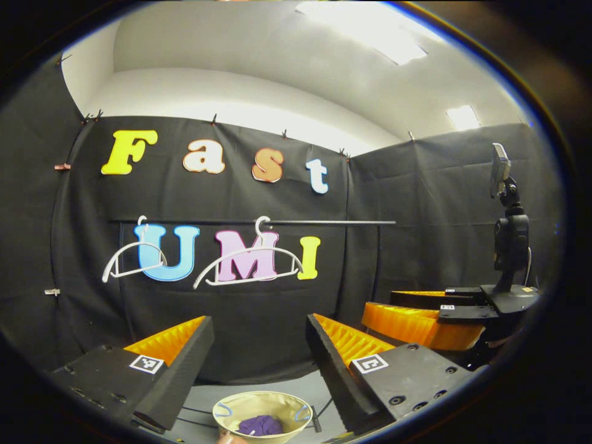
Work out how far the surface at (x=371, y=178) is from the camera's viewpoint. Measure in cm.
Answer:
It's 121.7 cm away.
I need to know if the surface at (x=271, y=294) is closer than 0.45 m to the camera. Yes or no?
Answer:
No
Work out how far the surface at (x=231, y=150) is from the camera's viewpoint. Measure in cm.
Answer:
About 103.5 cm.
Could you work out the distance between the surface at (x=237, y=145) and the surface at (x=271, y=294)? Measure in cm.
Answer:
approx 99.8 cm
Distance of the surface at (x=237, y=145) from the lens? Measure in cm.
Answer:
I'd estimate 106.0 cm.
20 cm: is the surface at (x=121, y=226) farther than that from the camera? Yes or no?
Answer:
Yes
